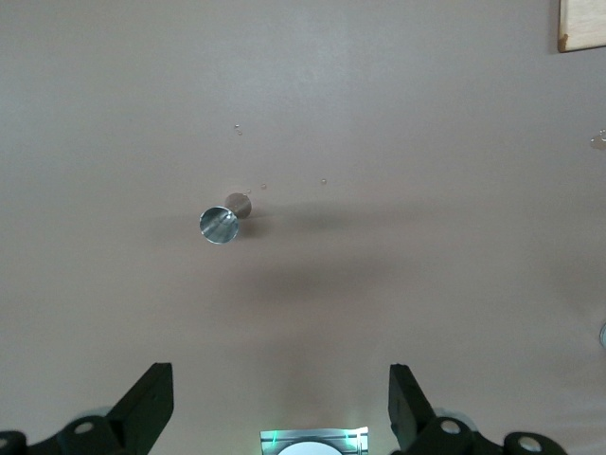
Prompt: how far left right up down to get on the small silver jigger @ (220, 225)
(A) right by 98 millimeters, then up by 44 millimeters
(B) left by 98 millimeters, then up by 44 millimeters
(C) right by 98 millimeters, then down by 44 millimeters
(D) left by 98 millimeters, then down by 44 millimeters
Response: (B)

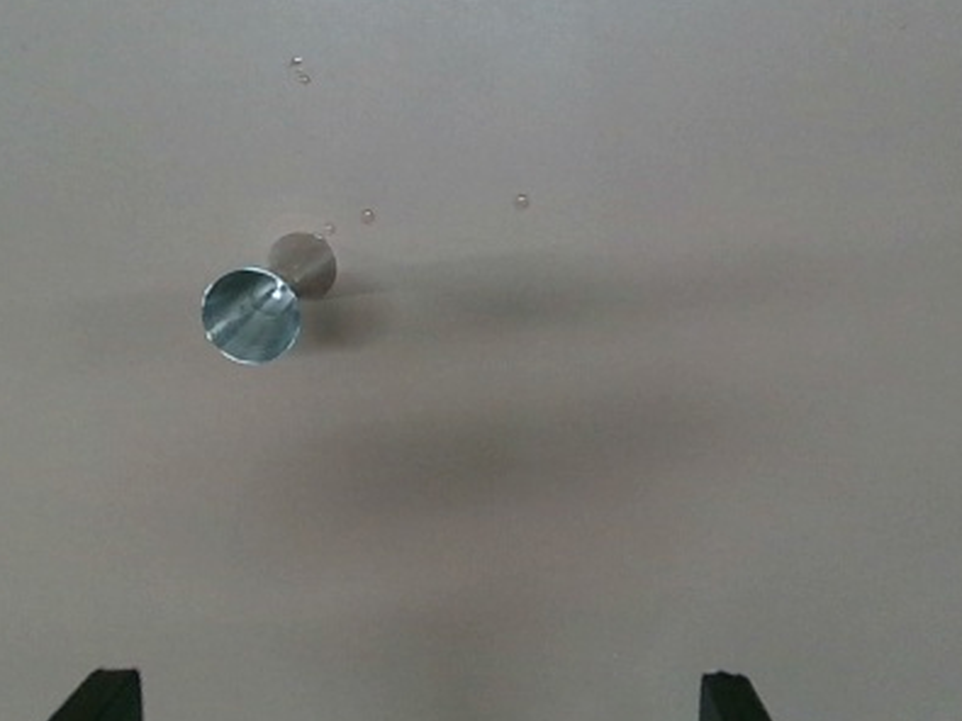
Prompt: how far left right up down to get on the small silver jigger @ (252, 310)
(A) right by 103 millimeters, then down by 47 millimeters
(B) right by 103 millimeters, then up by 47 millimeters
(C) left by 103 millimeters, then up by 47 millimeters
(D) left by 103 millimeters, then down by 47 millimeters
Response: (C)

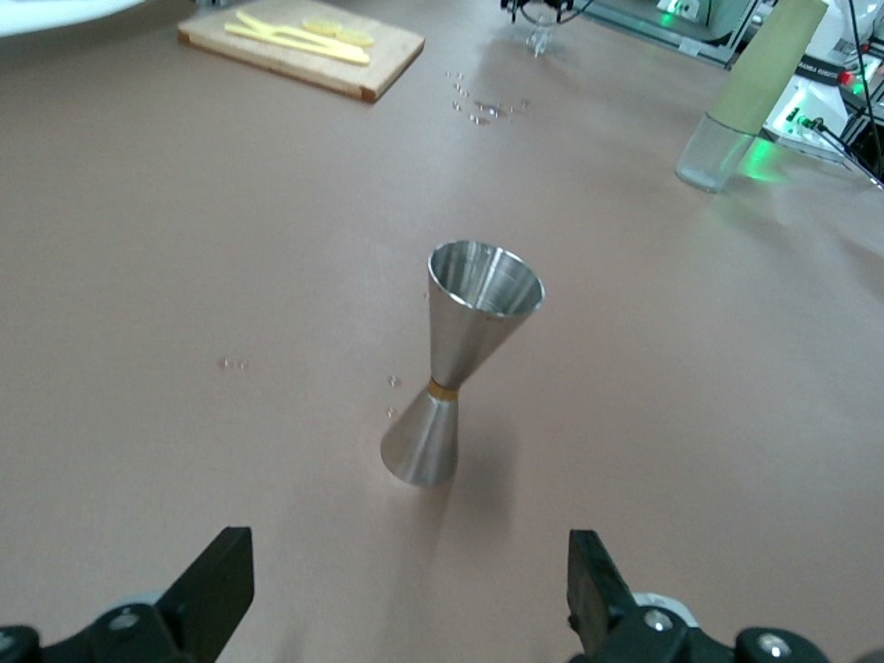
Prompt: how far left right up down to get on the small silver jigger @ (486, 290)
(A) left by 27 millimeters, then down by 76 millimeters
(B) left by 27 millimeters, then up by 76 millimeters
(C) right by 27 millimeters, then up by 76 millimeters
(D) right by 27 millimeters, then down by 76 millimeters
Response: (C)

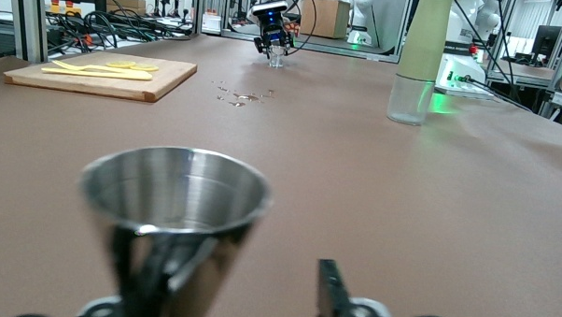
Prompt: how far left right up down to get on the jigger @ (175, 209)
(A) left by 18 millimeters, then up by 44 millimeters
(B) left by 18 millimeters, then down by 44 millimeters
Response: (A)

